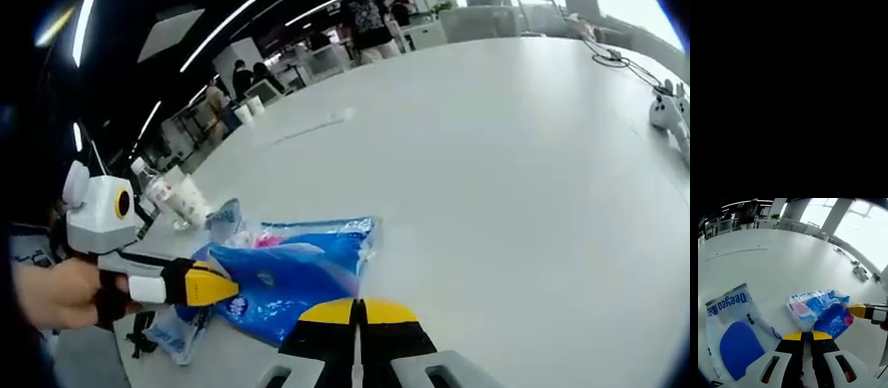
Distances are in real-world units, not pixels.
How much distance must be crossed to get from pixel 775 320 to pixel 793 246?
385 mm

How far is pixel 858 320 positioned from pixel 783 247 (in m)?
0.410

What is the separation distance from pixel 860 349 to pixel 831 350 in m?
0.158

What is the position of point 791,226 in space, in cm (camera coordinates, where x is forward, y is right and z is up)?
(210.1, -14.9, 216.1)

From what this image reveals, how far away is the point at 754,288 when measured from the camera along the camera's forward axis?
16.3 centimetres

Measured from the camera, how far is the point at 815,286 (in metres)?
0.219

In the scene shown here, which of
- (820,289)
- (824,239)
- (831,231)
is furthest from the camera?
(831,231)

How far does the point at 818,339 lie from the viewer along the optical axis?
3.22 inches

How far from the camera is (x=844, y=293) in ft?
0.785

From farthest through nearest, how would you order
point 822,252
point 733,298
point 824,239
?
point 824,239 → point 822,252 → point 733,298

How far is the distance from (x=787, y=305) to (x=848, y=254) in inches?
57.43

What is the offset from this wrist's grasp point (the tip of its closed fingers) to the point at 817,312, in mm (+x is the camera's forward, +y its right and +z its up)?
(19, 28, 21)

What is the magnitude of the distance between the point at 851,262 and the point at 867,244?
5.012ft

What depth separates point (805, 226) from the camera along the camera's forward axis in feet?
3.400

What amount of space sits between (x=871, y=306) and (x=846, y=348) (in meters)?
0.108

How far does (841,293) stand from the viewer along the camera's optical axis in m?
0.184

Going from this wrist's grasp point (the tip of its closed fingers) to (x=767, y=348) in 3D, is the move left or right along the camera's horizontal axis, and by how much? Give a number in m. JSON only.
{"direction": "left", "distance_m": 0.054}

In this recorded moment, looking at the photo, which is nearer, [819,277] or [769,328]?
[769,328]

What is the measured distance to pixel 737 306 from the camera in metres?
0.114

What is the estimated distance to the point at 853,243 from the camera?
4.806ft

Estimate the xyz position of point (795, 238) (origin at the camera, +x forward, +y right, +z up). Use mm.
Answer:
(538, 5, 409)

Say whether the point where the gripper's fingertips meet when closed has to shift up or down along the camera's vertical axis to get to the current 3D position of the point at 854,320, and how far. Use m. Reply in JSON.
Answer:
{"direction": "down", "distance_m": 0.020}

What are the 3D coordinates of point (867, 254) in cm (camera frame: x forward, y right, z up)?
(122.6, 171.4, 94.6)

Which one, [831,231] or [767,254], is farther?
[831,231]

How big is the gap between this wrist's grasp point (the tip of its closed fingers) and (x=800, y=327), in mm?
5

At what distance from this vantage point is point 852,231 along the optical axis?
4.374 feet

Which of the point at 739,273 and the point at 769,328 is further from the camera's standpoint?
the point at 739,273
